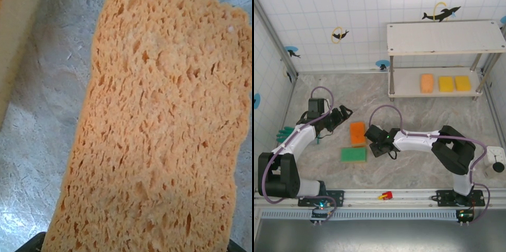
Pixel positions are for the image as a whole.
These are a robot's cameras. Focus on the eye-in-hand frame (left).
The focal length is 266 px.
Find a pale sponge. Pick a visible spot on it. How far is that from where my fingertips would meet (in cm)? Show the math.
Where the fingertips would meet: at (129, 245), depth ≈ 9.5 cm
Pale sponge: at (155, 155), depth ≈ 7.4 cm
Ahead = object depth - fingertip depth = 7.4 - 9.5 = -2.1 cm
Right of the fingertips ≈ 0.7 cm
Down from the fingertips ≈ -3.3 cm
Distance = sqrt(ahead^2 + right^2 + down^2) = sqrt((-2.1)^2 + 0.7^2 + (-3.3)^2) = 4.0 cm
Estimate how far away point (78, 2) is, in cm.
10.5
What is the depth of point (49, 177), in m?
0.11
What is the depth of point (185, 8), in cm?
7.2
